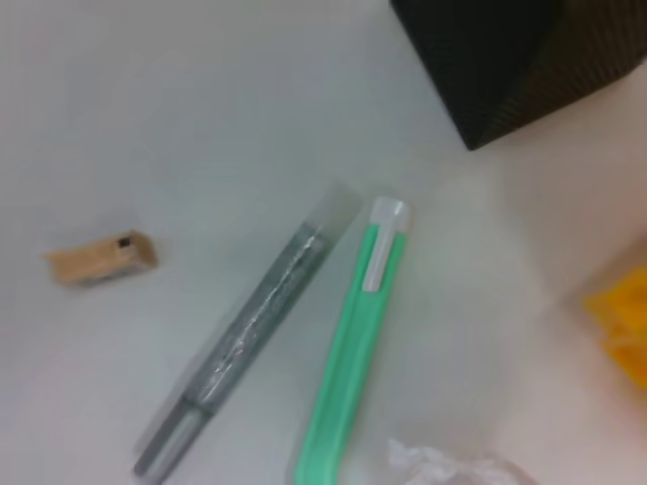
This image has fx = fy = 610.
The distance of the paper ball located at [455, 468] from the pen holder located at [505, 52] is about 14.4 cm.
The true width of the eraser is 1.4 cm.
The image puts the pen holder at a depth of 17.5 cm.
